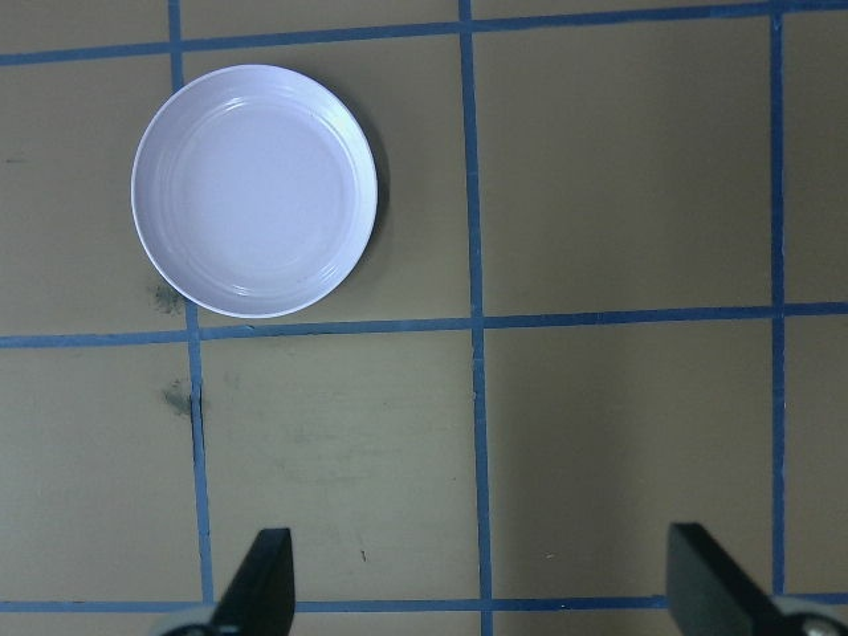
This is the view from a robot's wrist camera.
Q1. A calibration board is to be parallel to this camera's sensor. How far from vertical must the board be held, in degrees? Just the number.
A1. 85

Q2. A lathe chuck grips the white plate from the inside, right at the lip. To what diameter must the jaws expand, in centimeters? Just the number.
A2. 19

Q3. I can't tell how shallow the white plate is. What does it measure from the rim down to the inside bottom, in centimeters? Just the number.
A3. 2

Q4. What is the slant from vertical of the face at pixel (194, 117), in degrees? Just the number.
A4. 52

